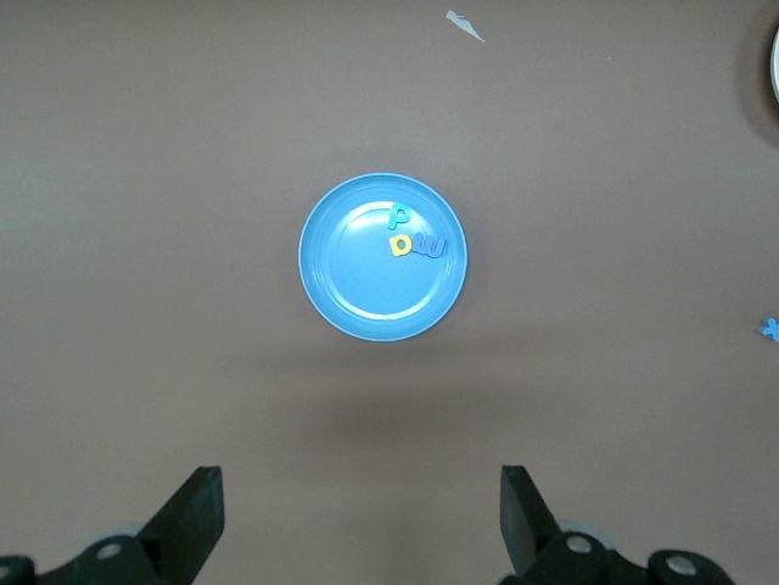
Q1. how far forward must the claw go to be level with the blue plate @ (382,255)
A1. 41.3 centimetres

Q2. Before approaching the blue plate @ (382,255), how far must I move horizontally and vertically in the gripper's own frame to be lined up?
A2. left by 0.3 centimetres, up by 7.8 centimetres

